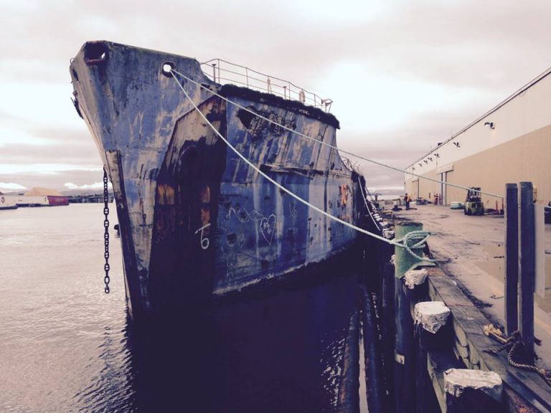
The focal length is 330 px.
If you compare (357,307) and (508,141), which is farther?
(508,141)

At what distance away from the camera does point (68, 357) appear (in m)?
7.33

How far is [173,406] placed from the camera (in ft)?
18.3

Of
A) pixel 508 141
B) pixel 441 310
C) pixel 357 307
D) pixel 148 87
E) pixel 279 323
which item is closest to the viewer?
pixel 441 310

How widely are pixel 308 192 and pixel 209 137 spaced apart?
4.88 metres

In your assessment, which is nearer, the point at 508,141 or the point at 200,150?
the point at 200,150

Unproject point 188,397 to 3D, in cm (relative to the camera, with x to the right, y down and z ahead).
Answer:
(-152, 332, 579)

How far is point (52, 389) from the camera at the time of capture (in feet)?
20.0

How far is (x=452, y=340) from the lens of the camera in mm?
3584

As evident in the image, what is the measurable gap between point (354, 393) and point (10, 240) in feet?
122

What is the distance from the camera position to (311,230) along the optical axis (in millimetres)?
11922

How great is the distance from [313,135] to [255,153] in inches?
127

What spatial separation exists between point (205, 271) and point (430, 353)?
5723 mm

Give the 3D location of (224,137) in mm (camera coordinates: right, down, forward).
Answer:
(-1270, -1738, 8359)

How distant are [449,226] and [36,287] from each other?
1729 cm

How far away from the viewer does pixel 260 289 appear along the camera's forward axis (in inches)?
383

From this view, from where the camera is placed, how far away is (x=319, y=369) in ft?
21.8

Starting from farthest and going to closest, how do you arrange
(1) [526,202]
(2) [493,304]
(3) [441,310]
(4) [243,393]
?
(4) [243,393]
(2) [493,304]
(3) [441,310]
(1) [526,202]

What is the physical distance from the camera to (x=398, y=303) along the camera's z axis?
5035mm

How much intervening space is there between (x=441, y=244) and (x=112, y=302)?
1053cm

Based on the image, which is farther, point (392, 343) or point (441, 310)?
point (392, 343)

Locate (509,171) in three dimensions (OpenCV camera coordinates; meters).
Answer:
(14.44, -2.15, 20.59)

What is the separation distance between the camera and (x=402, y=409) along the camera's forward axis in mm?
4723
